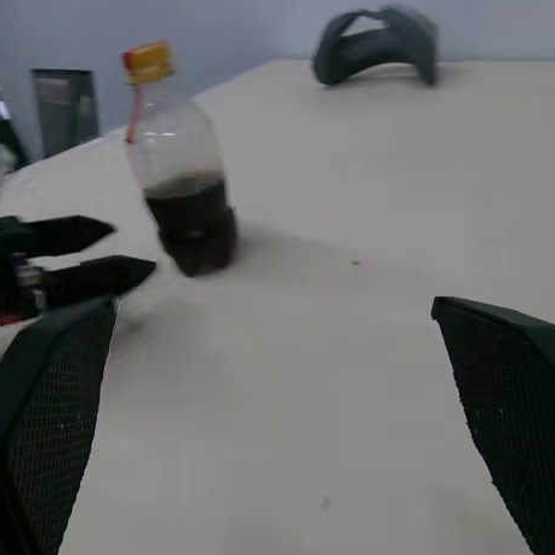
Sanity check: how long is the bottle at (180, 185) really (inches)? Around 6.2 inches.
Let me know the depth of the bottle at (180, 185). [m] Around 0.305 metres.
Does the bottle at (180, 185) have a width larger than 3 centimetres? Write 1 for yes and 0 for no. 1
